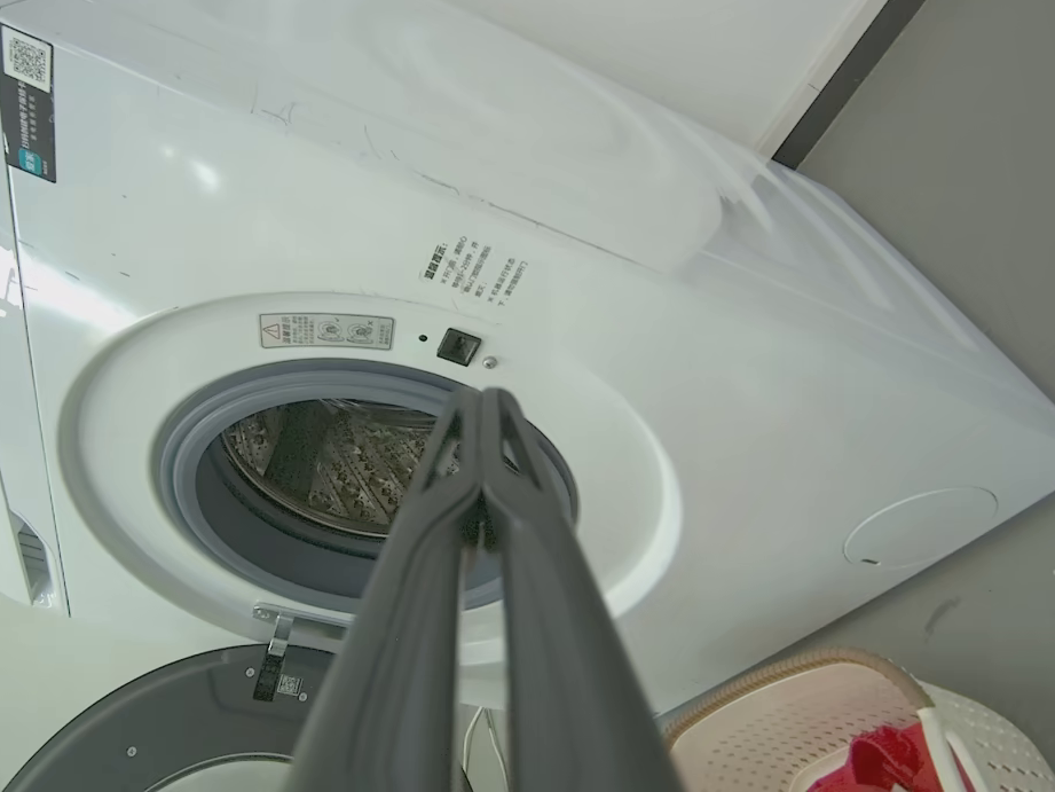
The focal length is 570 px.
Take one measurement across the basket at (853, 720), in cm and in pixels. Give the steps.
Real size ≈ 24.7 cm
Edge pixels: (674, 720), (1006, 720)
Size in the image = 1006 - 674 = 332 px
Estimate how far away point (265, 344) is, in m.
0.352
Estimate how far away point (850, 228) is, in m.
0.626
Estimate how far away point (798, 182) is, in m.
0.725
